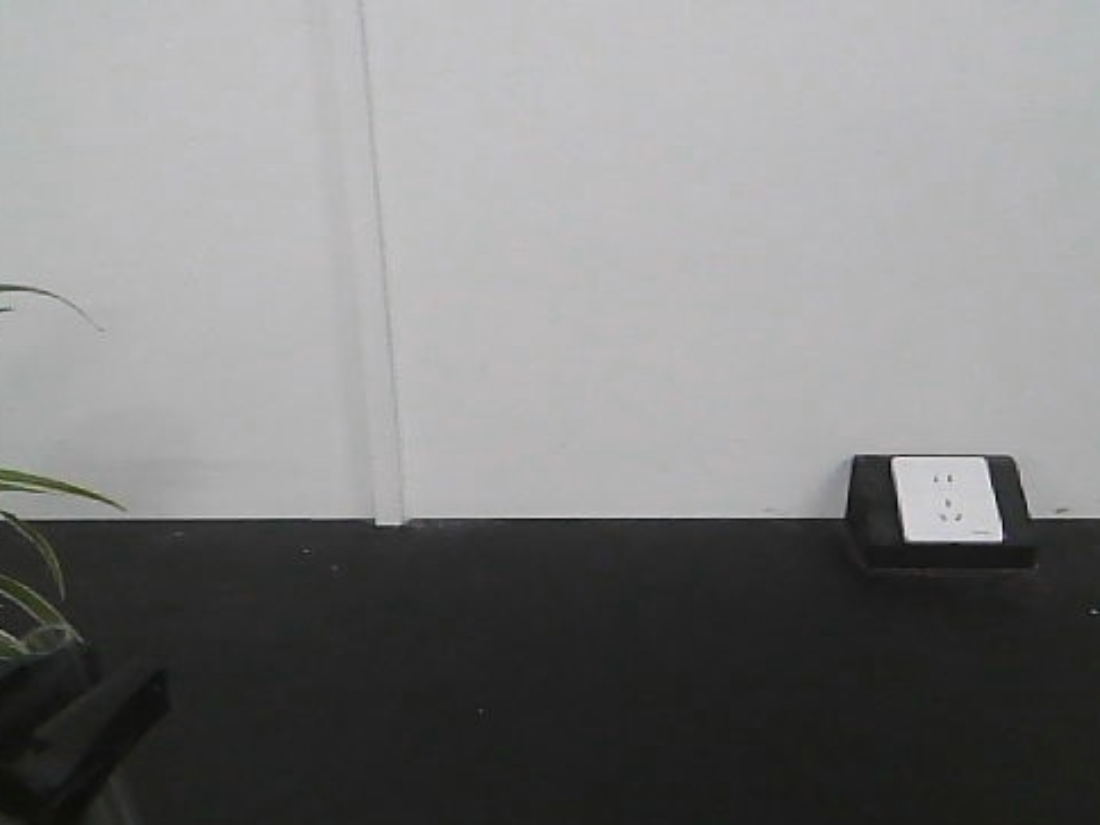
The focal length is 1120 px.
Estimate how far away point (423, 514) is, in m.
1.069
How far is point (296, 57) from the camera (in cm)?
89.9
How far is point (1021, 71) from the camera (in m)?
0.902
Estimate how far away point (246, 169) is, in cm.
93.7
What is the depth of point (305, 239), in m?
0.956
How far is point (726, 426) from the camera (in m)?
1.031
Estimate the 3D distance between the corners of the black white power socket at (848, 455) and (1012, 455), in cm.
15.8
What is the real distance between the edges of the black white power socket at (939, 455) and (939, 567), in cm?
10.4
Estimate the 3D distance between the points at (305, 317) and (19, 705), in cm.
64.4
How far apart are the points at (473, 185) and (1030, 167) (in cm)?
46.7
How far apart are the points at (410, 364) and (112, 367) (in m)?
0.273
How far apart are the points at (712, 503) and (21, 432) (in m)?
0.650
